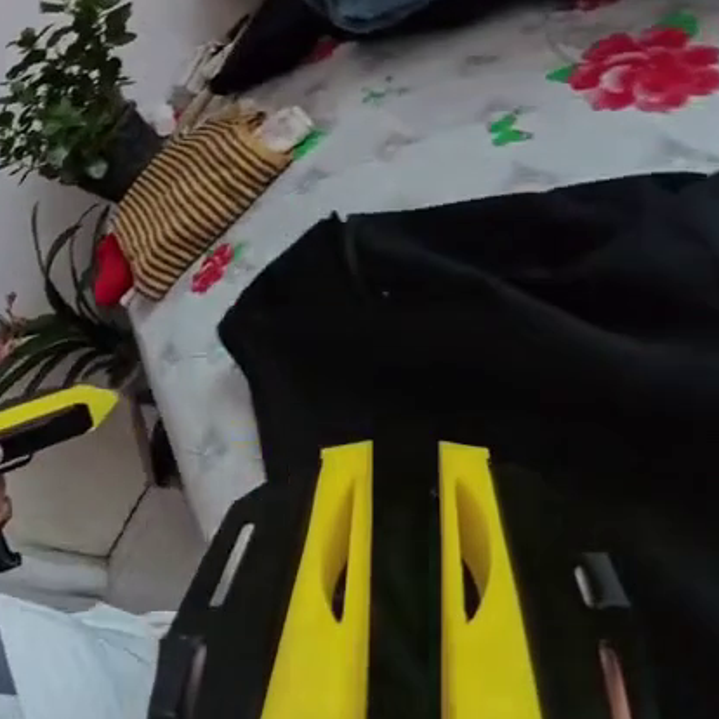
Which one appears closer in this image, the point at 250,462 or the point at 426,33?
the point at 250,462

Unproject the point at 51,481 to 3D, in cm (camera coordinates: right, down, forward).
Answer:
(-132.0, 46.0, 179.6)

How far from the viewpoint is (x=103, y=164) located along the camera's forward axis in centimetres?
78.0

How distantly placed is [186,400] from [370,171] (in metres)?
0.305

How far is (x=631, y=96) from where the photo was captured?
0.337 m

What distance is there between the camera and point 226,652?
65mm

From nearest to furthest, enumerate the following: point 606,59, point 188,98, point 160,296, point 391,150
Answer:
point 606,59 < point 391,150 < point 160,296 < point 188,98

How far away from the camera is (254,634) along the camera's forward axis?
6.7 centimetres

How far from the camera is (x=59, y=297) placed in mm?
1141

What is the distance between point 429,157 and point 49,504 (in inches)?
84.68

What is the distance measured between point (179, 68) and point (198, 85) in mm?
166

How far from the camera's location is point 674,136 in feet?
0.972

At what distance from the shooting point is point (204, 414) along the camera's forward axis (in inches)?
18.52

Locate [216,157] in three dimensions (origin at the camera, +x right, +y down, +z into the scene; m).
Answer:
(-0.193, -0.280, 0.636)

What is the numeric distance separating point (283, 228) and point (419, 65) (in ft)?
0.868

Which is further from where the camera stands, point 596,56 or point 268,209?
point 268,209

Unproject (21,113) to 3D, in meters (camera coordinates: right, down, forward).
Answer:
(-0.633, -0.498, 0.761)

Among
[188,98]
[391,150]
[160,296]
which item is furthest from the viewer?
[188,98]

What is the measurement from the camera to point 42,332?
113.3cm

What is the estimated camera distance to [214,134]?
26.88 inches

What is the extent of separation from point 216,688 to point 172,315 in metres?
0.615

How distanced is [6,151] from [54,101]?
0.541ft

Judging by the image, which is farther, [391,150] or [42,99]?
[42,99]
